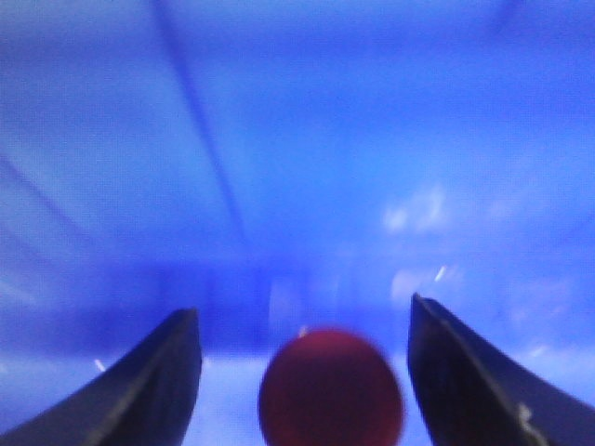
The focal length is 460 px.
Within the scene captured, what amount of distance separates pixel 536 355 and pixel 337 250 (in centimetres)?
9.6

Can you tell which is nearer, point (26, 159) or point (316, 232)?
point (26, 159)

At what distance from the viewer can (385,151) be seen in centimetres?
14.3

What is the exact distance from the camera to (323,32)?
0.10 meters

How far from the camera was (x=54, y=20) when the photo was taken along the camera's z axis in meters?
0.10

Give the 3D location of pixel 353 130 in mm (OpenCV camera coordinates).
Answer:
(17, -24, 133)

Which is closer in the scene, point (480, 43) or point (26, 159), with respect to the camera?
point (480, 43)

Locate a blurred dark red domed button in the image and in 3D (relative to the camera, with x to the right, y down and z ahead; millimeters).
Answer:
[332,388], at (10, 48, 124)

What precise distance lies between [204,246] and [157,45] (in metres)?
0.11

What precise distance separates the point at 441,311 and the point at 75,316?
0.17 m

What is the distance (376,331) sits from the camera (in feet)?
0.67

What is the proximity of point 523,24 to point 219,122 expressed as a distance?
79mm

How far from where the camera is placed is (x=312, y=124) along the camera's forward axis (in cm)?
13.1

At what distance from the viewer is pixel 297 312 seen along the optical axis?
0.21 metres

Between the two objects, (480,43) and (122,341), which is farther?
(122,341)

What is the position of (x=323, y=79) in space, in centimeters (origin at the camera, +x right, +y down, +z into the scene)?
(0.7, -3.4, 11.6)

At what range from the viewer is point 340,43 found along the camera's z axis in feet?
0.35

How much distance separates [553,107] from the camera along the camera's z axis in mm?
127
